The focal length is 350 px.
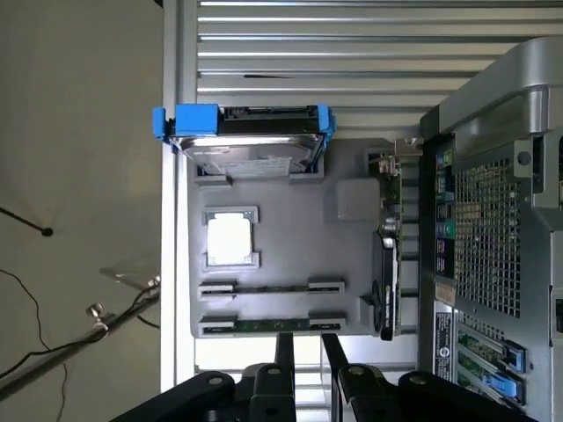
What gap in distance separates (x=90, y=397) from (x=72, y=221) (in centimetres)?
62.4

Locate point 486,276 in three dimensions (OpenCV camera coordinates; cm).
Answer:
(16.1, 4.8, 26.7)

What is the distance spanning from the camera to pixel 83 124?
49.06 inches

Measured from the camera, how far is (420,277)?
1.189ft

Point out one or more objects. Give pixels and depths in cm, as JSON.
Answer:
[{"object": "hard drive", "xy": [246, 149], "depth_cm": 23.8}, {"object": "grey tray", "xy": [290, 255], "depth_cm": 36.5}, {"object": "ram", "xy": [268, 325], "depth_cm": 35.4}]

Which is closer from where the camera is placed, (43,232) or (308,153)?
(308,153)

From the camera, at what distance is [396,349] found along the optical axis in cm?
36.7

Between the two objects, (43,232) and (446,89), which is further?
(43,232)

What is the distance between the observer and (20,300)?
121.8cm

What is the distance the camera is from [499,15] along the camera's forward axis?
0.379 metres

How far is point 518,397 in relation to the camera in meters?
0.225

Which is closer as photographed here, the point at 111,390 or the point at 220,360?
the point at 220,360

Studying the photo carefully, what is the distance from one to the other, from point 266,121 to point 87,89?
4.292ft

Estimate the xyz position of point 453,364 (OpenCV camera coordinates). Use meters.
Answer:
(0.175, 0.152, 0.348)

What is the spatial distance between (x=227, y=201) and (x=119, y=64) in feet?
3.819

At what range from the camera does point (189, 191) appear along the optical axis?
0.367m

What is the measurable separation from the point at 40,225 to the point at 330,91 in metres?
1.261

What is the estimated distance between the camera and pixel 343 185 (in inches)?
9.05
